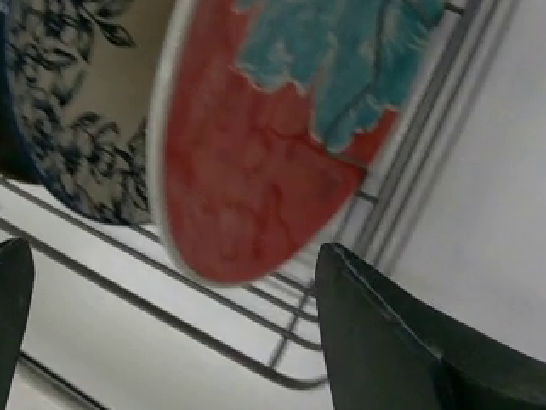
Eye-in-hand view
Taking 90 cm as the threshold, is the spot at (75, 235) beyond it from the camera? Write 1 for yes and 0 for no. 0
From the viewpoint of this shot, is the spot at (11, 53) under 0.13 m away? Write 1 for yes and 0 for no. 0
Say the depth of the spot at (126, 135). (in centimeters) Its depth is about 30.5 cm.
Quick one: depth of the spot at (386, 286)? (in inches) The spot at (386, 286) sits about 4.6 in away.
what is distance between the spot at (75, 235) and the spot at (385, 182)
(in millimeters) I'd say 205 mm.
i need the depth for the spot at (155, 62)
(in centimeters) It's about 29.8 cm away.
